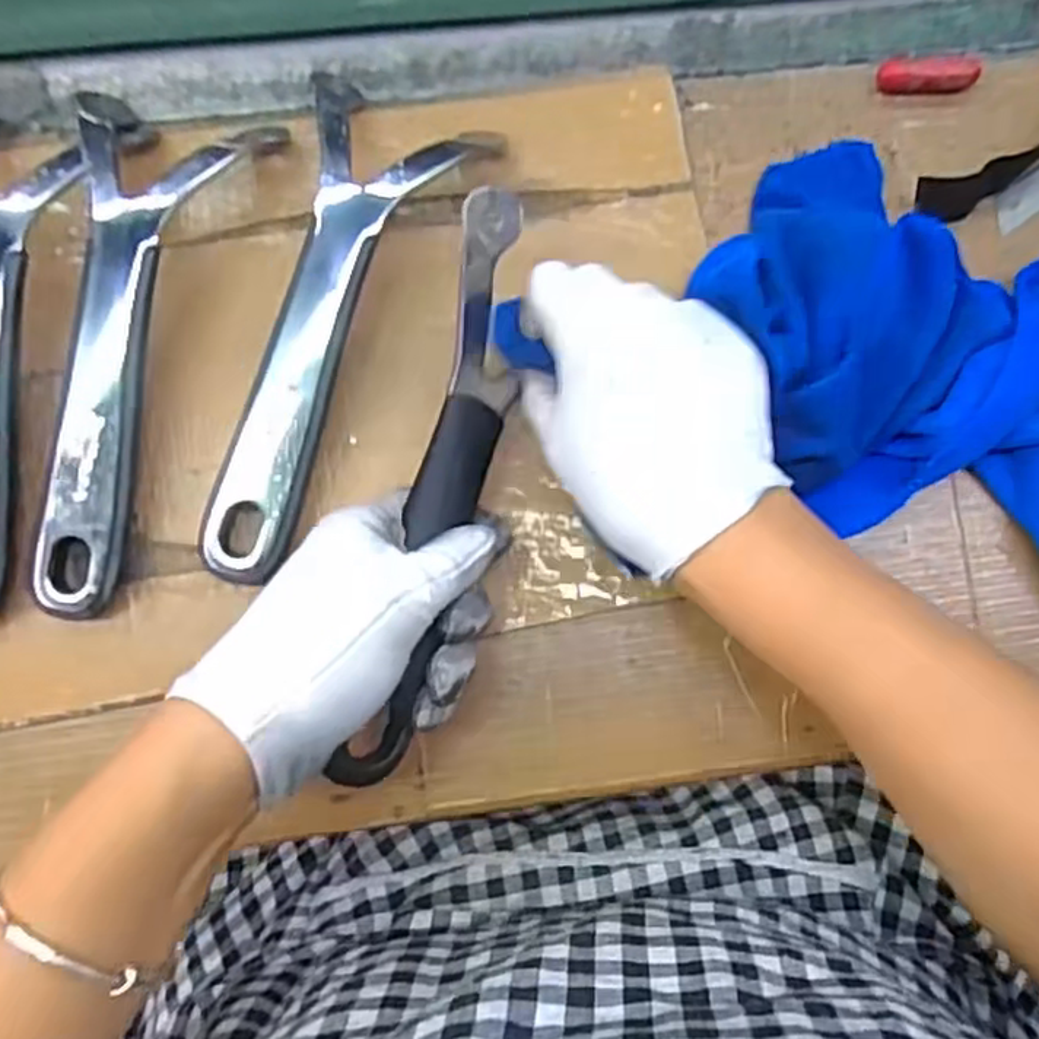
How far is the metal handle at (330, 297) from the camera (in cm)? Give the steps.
Edges: (423, 146), (256, 585)
Real span parallel to the image plane ≈ 19.7 cm
Span in pixels = √((423 − 256)² + (585 − 146)²) = 470 px
Focal length ≈ 880 px
Depth = focal length × real span ÷ span in pixels = 880 × 19.7 ÷ 470 = 36.9 cm
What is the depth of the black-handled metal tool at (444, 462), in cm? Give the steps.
Edges: (512, 193), (365, 787)
Real span parallel to the image plane ≈ 24.0 cm
Span in pixels = √((512 − 365)² + (787 − 193)²) = 612 px
Depth = focal length × real span ÷ span in pixels = 880 × 24.0 ÷ 612 = 34.5 cm
